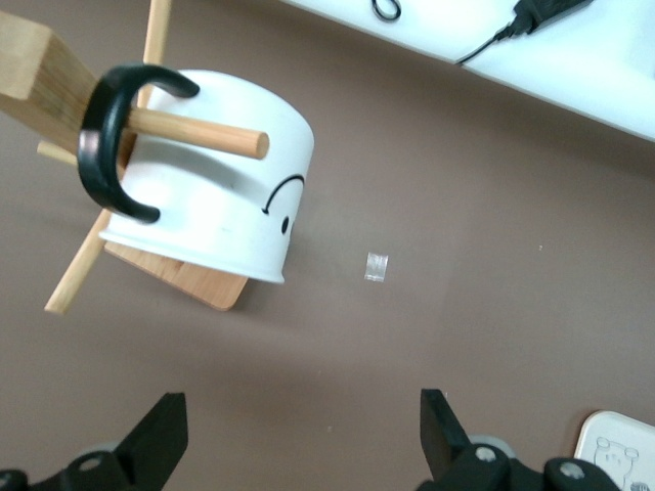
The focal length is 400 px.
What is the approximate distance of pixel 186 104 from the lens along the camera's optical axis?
174mm

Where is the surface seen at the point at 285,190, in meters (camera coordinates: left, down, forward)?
(0.023, -0.029, 0.197)

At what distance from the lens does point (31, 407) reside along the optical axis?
16.39 inches

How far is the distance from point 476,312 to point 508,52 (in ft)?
1.164

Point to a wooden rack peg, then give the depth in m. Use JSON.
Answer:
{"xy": [195, 131], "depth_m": 0.139}

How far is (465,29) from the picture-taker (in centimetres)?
52.8

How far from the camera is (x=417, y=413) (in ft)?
1.533

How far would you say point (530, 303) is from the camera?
497 mm

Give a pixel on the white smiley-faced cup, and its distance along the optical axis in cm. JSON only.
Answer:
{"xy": [221, 195], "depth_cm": 17.5}

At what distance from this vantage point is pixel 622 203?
0.527 meters

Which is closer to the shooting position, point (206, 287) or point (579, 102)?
point (206, 287)

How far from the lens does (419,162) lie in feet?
1.626

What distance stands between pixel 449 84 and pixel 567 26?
0.684ft

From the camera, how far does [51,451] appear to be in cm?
41.5

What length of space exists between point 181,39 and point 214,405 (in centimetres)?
43.1

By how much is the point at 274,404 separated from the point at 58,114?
1.257 ft

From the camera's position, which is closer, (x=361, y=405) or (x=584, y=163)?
(x=361, y=405)

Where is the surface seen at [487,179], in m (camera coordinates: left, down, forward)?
(-0.200, -0.090, 0.505)

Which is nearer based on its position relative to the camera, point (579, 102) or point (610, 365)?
point (610, 365)
